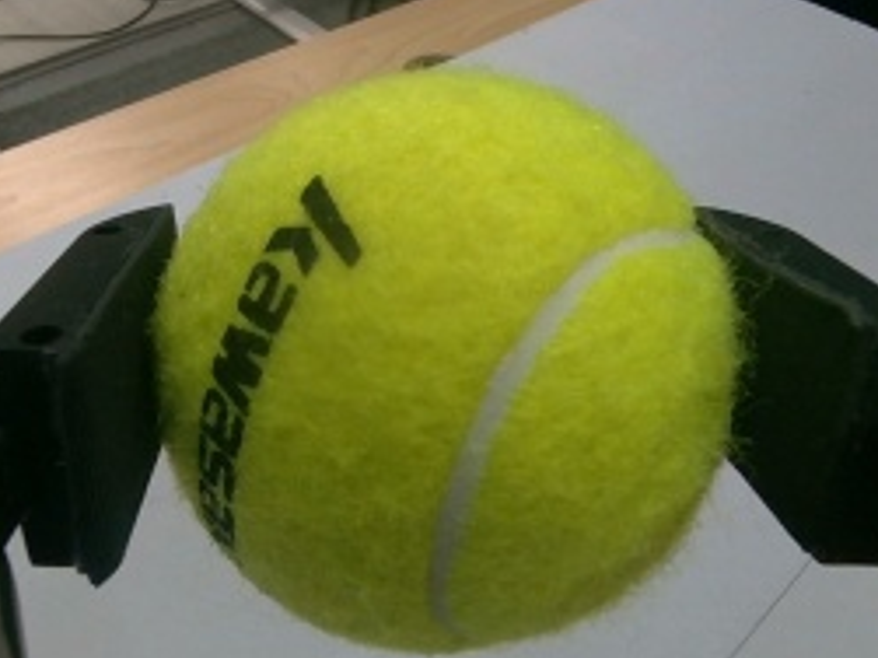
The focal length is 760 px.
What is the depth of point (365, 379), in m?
0.073
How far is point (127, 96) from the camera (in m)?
1.606
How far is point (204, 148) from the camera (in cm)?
41.6
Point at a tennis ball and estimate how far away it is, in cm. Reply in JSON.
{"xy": [445, 320], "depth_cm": 7.1}
